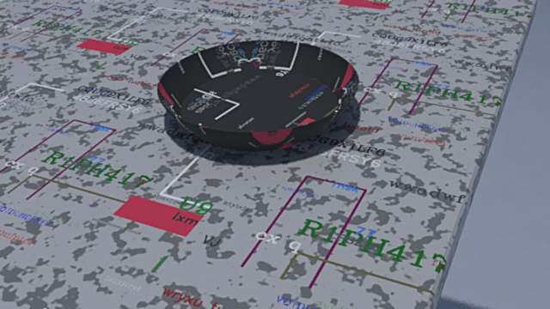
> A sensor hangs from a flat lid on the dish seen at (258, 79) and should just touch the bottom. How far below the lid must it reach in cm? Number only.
2.1
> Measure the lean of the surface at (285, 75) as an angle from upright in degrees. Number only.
88
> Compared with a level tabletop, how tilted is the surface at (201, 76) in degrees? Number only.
52
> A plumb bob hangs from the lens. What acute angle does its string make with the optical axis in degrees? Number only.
57
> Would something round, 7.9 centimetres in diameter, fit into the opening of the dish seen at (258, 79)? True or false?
true
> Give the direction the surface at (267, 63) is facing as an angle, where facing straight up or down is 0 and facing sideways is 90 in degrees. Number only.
51
